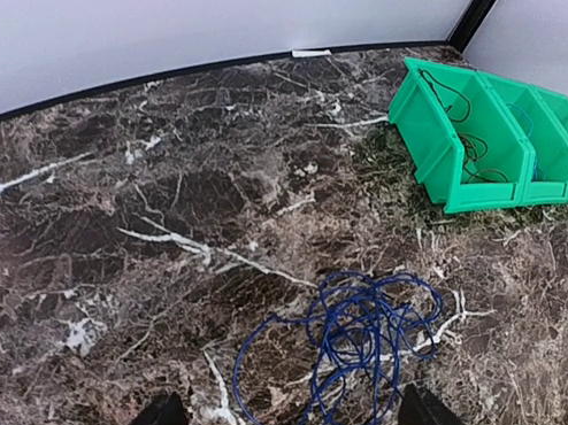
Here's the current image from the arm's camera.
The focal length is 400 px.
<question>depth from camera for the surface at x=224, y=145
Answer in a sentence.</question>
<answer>By my estimate, the surface at x=224, y=145 is 38.2 cm from the camera.</answer>
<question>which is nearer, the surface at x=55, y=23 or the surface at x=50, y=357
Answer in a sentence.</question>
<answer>When the surface at x=55, y=23 and the surface at x=50, y=357 are compared by distance to the camera, the closer is the surface at x=50, y=357.</answer>
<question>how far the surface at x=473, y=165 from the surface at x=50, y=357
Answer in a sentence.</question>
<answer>Between the surface at x=473, y=165 and the surface at x=50, y=357, the distance is 49.3 cm.</answer>
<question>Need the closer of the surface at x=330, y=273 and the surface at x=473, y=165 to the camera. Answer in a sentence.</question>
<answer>Between the surface at x=330, y=273 and the surface at x=473, y=165, the one that comes first in depth is the surface at x=330, y=273.</answer>
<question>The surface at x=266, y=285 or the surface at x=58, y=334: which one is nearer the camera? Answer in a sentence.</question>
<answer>Comparing the surface at x=266, y=285 with the surface at x=58, y=334, the nearer to the camera is the surface at x=58, y=334.</answer>
